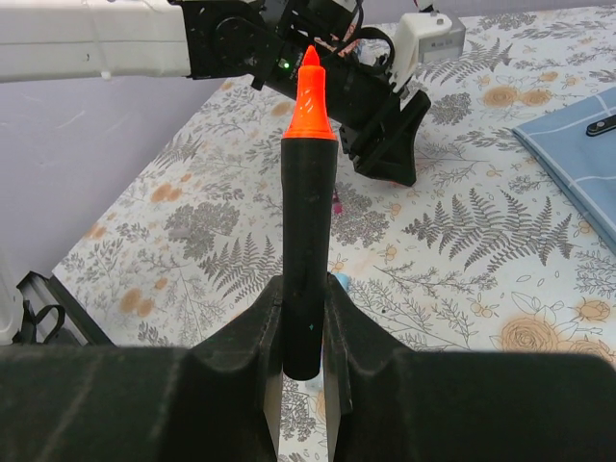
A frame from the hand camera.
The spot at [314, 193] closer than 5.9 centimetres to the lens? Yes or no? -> no
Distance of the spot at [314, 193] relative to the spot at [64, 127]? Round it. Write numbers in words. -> seventy-five centimetres
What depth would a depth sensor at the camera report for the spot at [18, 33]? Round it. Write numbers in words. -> twenty-five centimetres
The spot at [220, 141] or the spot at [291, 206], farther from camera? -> the spot at [220, 141]
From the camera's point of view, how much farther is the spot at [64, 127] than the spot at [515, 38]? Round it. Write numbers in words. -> sixteen centimetres
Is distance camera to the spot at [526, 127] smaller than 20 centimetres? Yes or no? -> no
